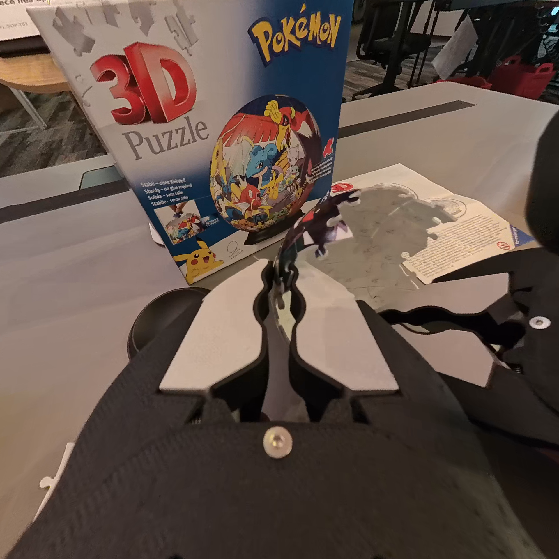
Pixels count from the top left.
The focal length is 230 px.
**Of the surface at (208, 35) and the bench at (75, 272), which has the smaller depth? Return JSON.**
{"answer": "surface at (208, 35)"}

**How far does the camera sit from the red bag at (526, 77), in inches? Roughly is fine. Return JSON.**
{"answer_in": 83}

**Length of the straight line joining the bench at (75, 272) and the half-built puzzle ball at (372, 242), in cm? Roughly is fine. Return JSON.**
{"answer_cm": 31}

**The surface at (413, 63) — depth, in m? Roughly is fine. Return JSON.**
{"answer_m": 3.43}

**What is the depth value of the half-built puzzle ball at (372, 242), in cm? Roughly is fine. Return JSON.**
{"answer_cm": 16}

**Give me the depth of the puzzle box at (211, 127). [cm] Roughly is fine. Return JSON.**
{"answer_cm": 16}

